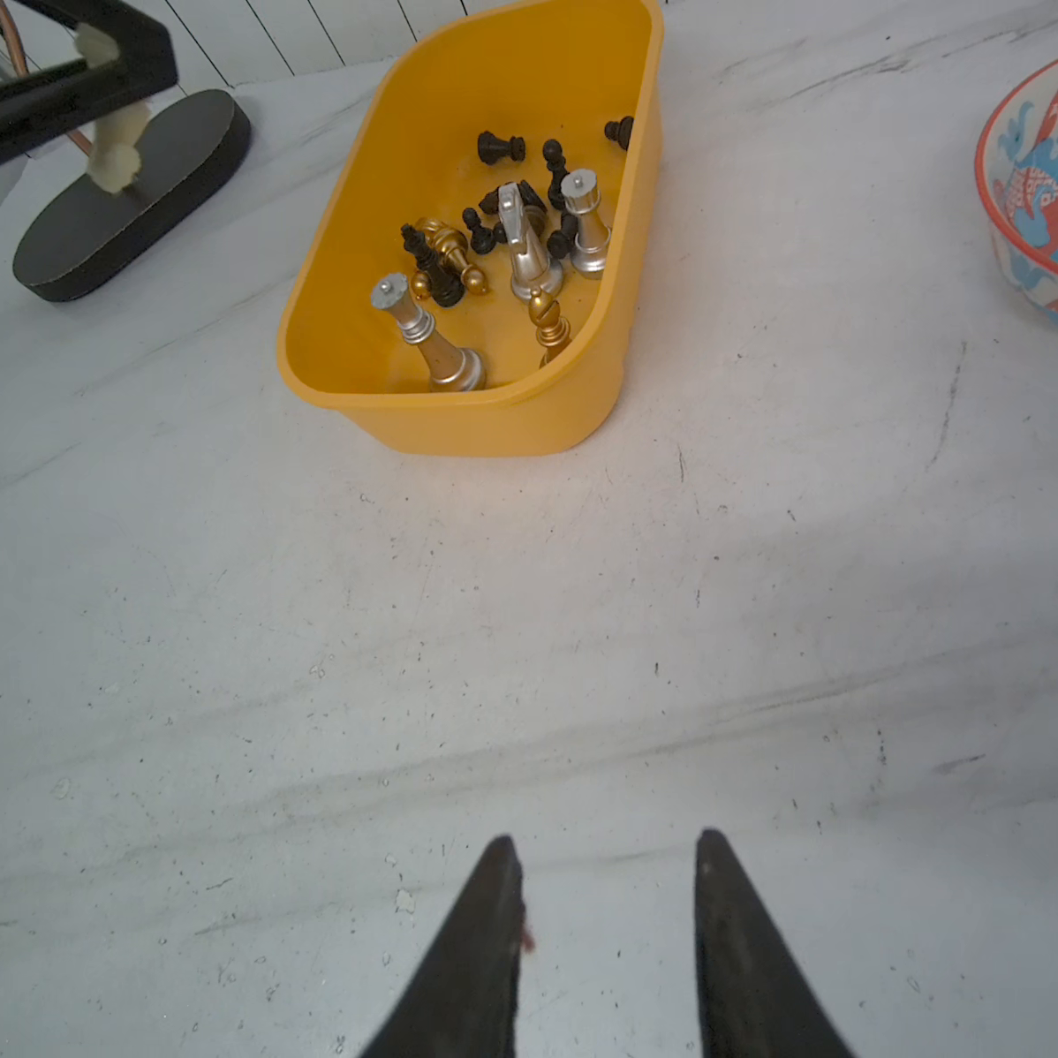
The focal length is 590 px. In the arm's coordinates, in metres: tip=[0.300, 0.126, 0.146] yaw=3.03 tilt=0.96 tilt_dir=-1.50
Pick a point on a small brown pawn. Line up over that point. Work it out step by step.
Small brown pawn: pixel (546, 311)
Where the gripper would land: (697, 864)
Error right in the picture ≈ -0.046 m
Error up in the picture ≈ 0.197 m
Picture right, in the arm's axes = (cos(yaw), sin(yaw)) = (cos(3.03), sin(3.03)) = (-0.994, 0.111)
Picture up, in the arm's axes = (-sin(yaw), cos(yaw)) = (-0.111, -0.994)
Move = error right × picture right + error up × picture up = -0.046 × (-0.994, 0.111) + 0.197 × (-0.111, -0.994) = (0.024, -0.201) m
Goal = tip + move = (0.300, 0.126) + (0.024, -0.201) = (0.324, -0.075) m
Length of the move = √(0.024² + (-0.201)²) = 0.202 m
Lined up already (within 0.02 m)? 0.202 ≥ 0.02, so no
